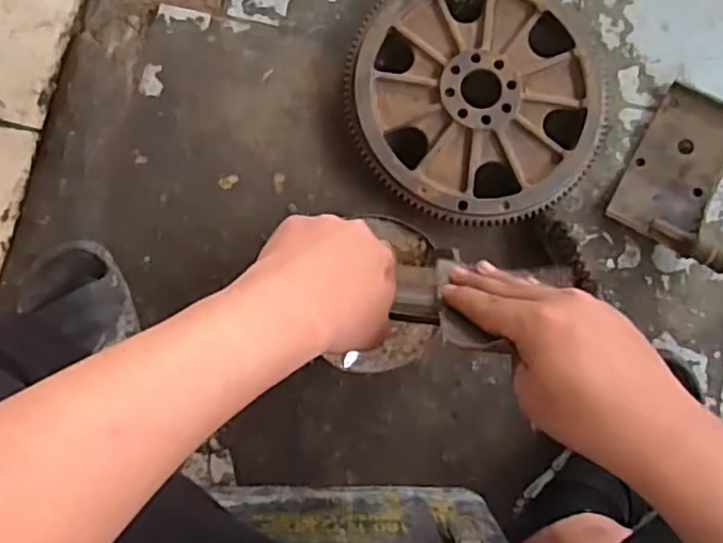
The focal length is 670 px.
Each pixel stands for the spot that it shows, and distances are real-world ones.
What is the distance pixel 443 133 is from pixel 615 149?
8.86 inches

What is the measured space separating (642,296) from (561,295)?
48.0 cm

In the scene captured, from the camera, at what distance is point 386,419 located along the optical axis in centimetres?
81.9

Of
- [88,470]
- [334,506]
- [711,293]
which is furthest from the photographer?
[711,293]

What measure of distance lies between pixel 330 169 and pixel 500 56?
0.806ft

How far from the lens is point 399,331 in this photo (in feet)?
2.217

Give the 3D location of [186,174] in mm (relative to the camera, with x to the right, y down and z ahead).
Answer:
(-208, -119, 801)

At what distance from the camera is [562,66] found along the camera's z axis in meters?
0.776

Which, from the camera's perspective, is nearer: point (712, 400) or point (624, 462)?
point (624, 462)

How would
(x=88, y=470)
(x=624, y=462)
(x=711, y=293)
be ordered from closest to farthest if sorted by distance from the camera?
(x=88, y=470)
(x=624, y=462)
(x=711, y=293)

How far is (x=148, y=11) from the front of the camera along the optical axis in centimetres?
79.6

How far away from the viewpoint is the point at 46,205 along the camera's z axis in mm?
777

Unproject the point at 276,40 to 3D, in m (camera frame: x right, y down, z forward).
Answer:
(-0.105, -0.286, 0.798)

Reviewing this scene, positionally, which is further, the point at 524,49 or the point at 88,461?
the point at 524,49

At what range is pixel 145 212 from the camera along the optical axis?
31.26 inches

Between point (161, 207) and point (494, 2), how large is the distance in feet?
1.538

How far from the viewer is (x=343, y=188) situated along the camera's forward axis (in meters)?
0.806

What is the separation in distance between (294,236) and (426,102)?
39.5 cm

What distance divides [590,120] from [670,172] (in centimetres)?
12.4

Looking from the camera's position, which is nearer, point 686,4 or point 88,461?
point 88,461

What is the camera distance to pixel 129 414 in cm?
33.5

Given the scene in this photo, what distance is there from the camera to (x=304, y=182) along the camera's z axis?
808mm

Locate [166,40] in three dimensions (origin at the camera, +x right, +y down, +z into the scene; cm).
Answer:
(-23.6, -28.1, 78.9)
